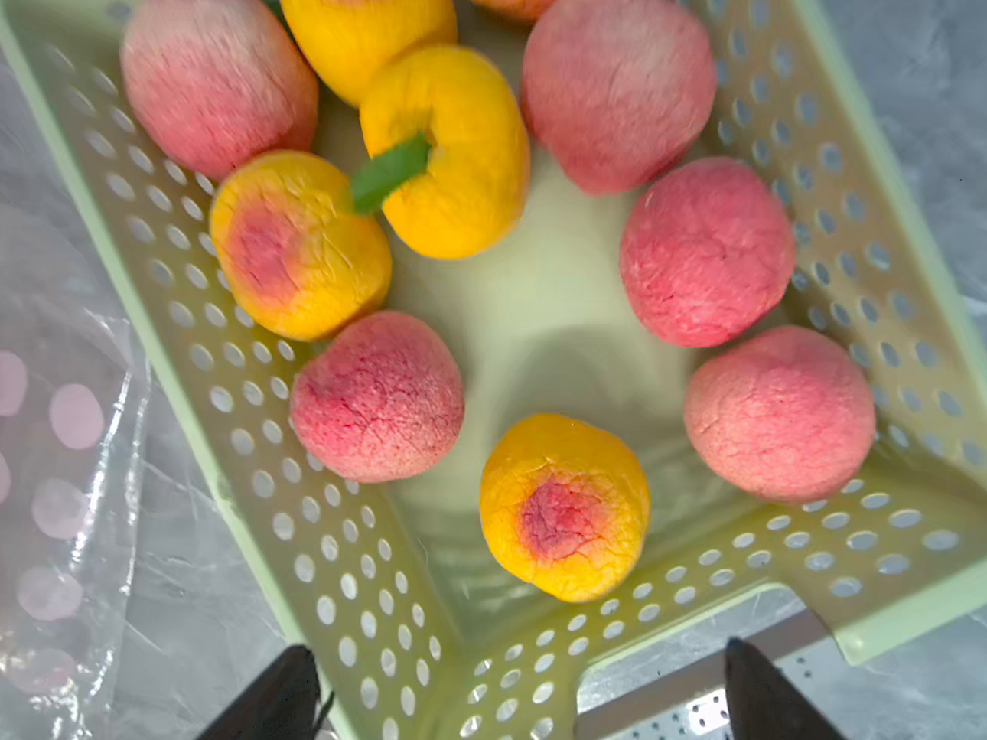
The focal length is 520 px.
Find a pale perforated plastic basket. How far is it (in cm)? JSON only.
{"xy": [455, 660], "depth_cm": 22.4}
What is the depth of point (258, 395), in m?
0.190
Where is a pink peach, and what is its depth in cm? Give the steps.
Location: (619, 79)
Edges: (546, 12), (686, 151)
Apparent size = sqrt((686 - 546)^2 + (151 - 12)^2) = 197 px
True size: about 6.4 cm
Depth = focal length * true size / apparent size = 520 * 6.4 / 197 = 16.9 cm
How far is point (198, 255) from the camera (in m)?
0.191
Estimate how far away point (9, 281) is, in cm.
24.8
